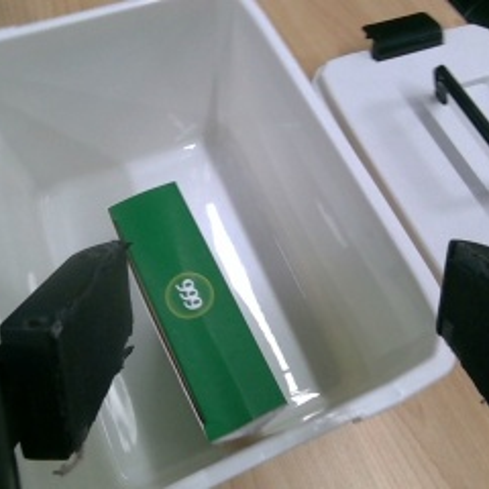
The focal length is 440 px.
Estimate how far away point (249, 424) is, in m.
0.14
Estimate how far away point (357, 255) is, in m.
0.22
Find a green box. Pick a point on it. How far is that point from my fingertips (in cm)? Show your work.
Where the fingertips would meet: at (284, 270), depth ≈ 11.2 cm
Green box: at (210, 343), depth ≈ 14.5 cm
Ahead = object depth - fingertip depth = 14.5 - 11.2 = 3.3 cm
Right of the fingertips ≈ -2.2 cm
Down from the fingertips ≈ 2.6 cm
Distance = √(ahead² + right² + down²) = √(3.3² + (-2.2)² + 2.6²) = 4.7 cm
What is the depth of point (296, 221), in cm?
28.1
